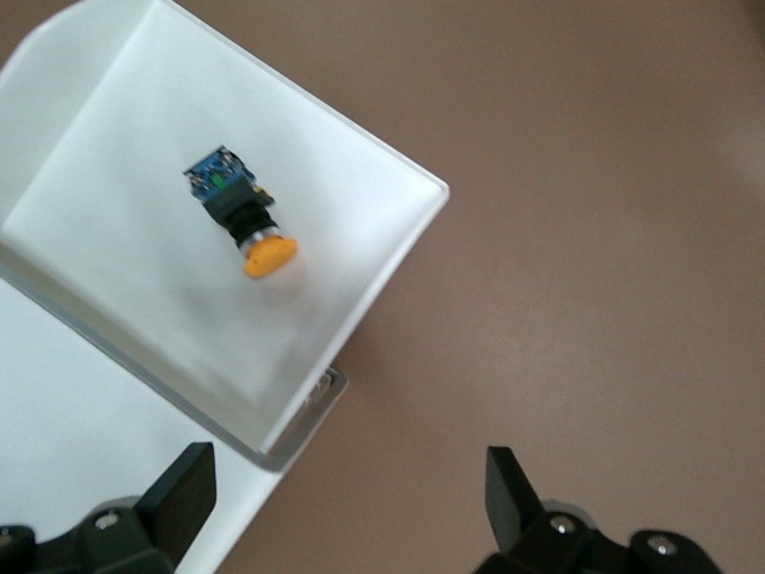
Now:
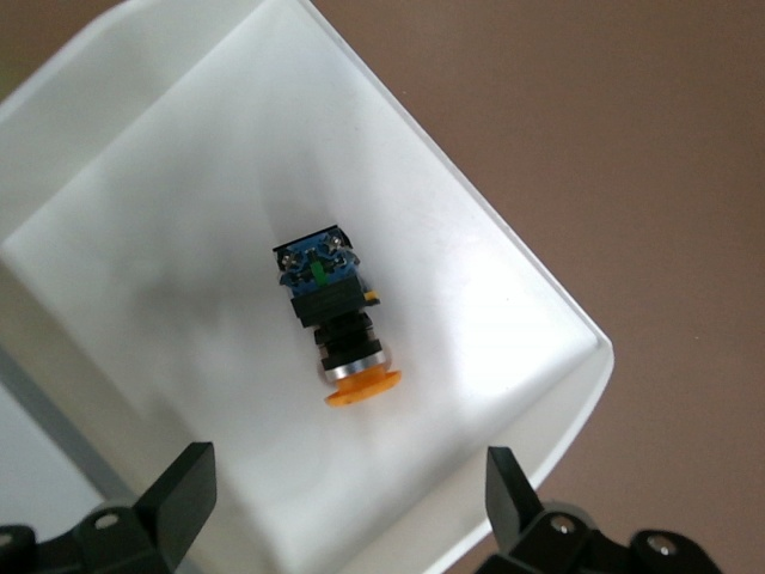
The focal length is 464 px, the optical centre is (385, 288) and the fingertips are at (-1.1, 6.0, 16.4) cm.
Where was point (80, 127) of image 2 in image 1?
[38, 122]
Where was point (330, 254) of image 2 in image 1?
[224, 167]
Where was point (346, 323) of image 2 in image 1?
[245, 211]
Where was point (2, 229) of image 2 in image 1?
[1, 213]
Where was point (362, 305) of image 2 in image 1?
[253, 196]
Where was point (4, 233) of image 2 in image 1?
[3, 218]
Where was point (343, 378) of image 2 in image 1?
[250, 249]
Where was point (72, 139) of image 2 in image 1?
[34, 133]
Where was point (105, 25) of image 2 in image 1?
[35, 41]
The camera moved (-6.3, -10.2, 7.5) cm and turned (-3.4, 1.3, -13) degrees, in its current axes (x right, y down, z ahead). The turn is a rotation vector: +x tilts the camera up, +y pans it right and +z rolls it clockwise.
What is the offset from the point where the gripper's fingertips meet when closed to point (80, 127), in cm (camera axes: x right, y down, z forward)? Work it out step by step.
Same point in image 1: (38, 122)
Lens distortion: small
Without the rotation = (38, 122) rotated by (3.4, -1.3, 13) degrees = (63, 8)
Parallax in y = 8 - 127 = -119 px
Pixels from centre = 8 - 288 = -280 px
Depth = (focal length · move down - pixels from centre · move ahead) / parallax = (464 · (-10.2) - (-280) · 7.5) / (-119) = (-4732.8 - (-2100)) / (-119) = -2632.8 / (-119) = 22.1 cm
Right of the camera ≈ -14.7 cm
Down from the camera ≈ -7.8 cm
From the fingertips = (right, down, depth) - fingertips = (-14.7, -7.8, 22.1) - (-1.1, 6.0, 16.4) = (-13.6, -13.8, 5.7) cm
Would the fingertips close on that exact spot? no
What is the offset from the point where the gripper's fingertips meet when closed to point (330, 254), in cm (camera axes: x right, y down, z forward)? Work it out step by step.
Same point in image 1: (224, 167)
Lens distortion: small
Without the rotation = (224, 167) rotated by (3.4, -1.3, 13) degrees = (244, 101)
Parallax in y = 101 - 254 = -153 px
Pixels from centre = 101 - 288 = -187 px
Depth = (focal length · move down - pixels from centre · move ahead) / parallax = (464 · (-10.2) - (-187) · 7.5) / (-153) = (-4732.8 - (-1402.5)) / (-153) = -3330.3 / (-153) = 21.8 cm
Right of the camera = (x - centre x) · depth / focal length = (330 - 385) · 21.8 / 464 = -2.6 cm
Down from the camera = (y - centre y) · depth / focal length = (254 - 288) · 21.8 / 464 = -1.6 cm
From the fingertips = (right, down, depth) - fingertips = (-2.6, -1.6, 21.8) - (-1.1, 6.0, 16.4) = (-1.5, -7.6, 5.4) cm
Would the fingertips close on that exact spot? no
